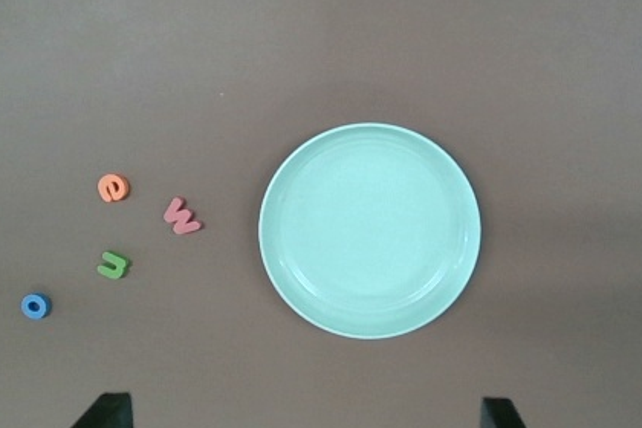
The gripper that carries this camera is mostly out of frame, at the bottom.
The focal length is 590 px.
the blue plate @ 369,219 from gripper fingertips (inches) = 15.2
